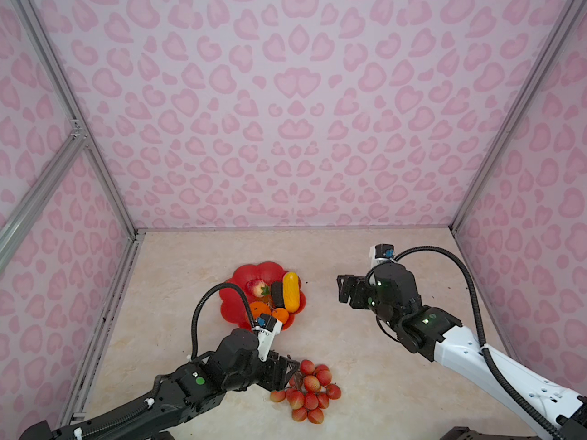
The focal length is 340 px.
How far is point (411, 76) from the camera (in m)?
0.881
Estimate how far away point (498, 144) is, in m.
0.995
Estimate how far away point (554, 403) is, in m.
0.432
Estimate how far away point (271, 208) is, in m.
1.209
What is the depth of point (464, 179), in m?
1.121
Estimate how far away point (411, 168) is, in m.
1.092
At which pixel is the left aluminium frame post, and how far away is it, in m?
(79, 123), 0.922 m
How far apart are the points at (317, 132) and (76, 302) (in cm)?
84.5
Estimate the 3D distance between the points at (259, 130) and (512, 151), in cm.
73.6
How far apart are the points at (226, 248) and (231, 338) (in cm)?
62.2
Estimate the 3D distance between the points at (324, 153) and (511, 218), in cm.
58.3
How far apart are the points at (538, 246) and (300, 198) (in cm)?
69.3
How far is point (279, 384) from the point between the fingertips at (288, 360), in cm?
9.6
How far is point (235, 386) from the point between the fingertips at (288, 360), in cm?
17.5
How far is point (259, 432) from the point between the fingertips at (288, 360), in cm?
19.2
